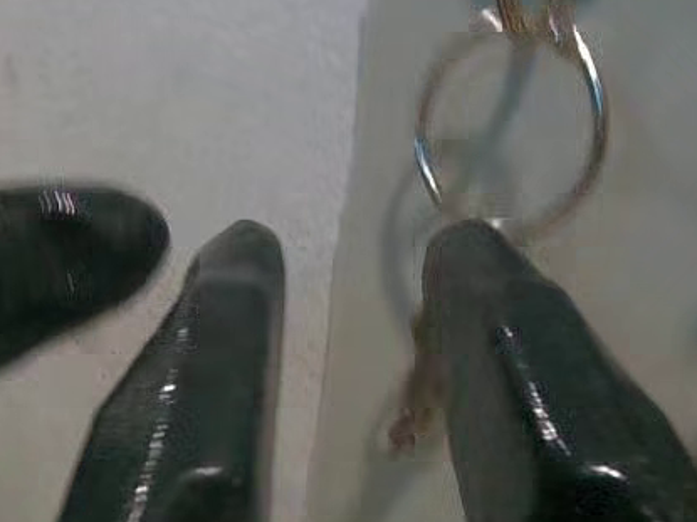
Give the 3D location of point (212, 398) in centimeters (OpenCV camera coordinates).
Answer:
(-1.3, 1.3, 6.6)

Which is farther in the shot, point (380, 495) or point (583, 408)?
point (380, 495)

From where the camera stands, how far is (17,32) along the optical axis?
285mm

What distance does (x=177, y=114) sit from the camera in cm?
20.3

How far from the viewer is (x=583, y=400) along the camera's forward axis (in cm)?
6.5

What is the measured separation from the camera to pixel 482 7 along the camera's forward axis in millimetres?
118

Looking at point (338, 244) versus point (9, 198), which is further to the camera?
point (338, 244)

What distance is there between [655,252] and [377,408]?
74 millimetres

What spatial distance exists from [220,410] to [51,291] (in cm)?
3.3

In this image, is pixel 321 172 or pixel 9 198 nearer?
pixel 9 198

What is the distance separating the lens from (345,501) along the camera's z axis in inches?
6.69

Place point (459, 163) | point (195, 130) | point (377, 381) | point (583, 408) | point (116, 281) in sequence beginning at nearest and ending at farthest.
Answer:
point (583, 408)
point (116, 281)
point (459, 163)
point (377, 381)
point (195, 130)

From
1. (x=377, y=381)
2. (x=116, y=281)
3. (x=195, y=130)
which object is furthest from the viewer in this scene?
(x=195, y=130)

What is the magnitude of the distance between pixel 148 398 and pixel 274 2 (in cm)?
12.3

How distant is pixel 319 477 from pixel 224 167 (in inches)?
3.42

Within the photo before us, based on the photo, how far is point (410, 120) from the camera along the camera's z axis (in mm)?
135

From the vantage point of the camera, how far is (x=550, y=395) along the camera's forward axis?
0.065 m

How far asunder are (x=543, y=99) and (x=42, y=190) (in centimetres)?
8.0

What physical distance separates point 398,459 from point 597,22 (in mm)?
98

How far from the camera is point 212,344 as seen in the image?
7.4cm

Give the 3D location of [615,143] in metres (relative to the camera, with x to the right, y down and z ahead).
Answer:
(0.041, -0.018, 0.106)

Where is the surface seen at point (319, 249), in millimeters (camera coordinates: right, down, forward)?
(-7, -3, 164)

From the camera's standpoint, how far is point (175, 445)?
0.061 metres
